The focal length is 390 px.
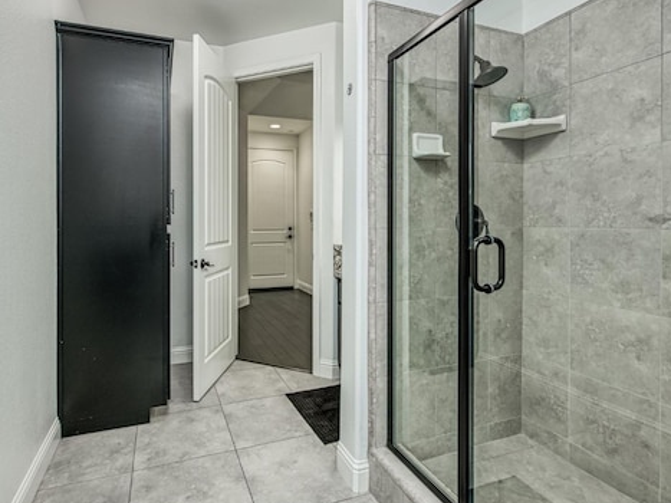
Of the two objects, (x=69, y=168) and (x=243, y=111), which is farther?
(x=243, y=111)

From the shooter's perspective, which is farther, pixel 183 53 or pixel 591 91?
pixel 183 53

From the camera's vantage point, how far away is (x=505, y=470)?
1664 millimetres

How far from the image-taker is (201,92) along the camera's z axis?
2.32 metres

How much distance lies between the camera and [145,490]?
1630 millimetres

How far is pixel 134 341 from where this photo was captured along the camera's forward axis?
2066mm

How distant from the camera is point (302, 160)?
249 inches

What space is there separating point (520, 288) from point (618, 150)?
0.72 metres

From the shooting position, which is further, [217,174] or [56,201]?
[217,174]

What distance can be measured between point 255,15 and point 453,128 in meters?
1.91

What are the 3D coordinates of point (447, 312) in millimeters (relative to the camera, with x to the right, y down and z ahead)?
(430, 236, 1605)

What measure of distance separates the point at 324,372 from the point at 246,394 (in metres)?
0.61

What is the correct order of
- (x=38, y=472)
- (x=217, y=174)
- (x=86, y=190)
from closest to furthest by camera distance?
(x=38, y=472) < (x=86, y=190) < (x=217, y=174)

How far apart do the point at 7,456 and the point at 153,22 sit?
9.06 feet

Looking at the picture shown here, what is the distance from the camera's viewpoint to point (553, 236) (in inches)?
76.1

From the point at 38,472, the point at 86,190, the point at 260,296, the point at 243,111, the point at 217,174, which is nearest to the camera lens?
the point at 38,472

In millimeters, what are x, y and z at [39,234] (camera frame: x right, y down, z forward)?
(-1343, -76, 1642)

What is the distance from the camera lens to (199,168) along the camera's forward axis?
7.65 feet

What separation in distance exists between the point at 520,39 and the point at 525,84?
20cm

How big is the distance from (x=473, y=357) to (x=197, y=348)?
1.64 metres

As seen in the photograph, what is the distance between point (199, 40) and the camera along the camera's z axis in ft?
7.45

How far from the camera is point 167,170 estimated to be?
206 centimetres

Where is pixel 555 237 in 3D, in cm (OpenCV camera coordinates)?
(101, -7, 193)
